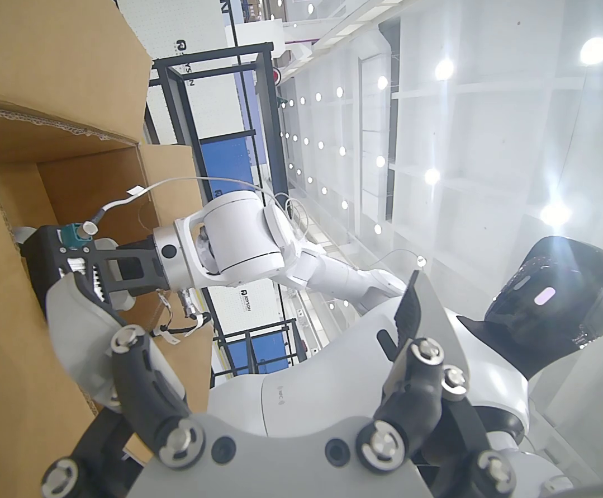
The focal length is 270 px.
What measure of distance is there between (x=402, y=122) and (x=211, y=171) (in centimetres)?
465.0

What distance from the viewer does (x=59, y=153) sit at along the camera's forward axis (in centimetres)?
31.6

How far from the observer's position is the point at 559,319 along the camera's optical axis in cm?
45.3

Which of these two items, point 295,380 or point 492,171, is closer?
point 295,380

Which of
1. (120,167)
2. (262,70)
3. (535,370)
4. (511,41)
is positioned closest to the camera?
(120,167)

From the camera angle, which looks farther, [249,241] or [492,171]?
[492,171]

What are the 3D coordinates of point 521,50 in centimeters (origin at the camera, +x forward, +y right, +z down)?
(380.4, 312.6, -281.7)

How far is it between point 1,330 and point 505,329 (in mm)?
669

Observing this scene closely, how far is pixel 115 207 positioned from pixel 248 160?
263.3 cm

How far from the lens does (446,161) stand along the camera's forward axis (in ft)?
16.598

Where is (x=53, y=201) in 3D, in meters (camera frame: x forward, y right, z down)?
(0.377, -0.387, -0.076)

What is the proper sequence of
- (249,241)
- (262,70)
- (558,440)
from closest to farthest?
(249,241) < (262,70) < (558,440)

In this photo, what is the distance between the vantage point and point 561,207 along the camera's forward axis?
3.988 m

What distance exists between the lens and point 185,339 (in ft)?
1.234

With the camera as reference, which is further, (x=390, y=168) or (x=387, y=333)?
(x=390, y=168)

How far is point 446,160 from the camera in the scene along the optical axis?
5059mm

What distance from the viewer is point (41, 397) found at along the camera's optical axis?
0.393 feet

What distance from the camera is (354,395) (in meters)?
0.456

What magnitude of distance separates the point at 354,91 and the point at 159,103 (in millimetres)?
5401

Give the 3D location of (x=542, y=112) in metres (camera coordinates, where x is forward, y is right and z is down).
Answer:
(3.822, 3.392, -1.917)

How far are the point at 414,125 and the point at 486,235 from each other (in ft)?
8.495

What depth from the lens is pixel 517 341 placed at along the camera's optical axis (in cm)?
48.1

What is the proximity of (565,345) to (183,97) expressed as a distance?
140.0cm
